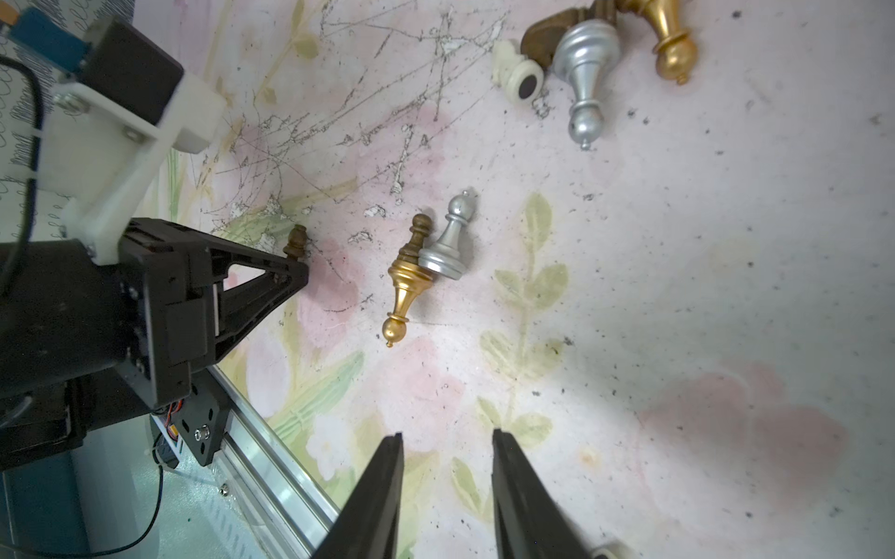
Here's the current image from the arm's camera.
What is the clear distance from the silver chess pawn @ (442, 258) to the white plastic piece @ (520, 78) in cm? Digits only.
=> 4
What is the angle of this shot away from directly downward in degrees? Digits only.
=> 28
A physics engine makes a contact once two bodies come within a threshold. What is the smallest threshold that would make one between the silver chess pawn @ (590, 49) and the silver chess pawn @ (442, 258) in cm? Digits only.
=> 5
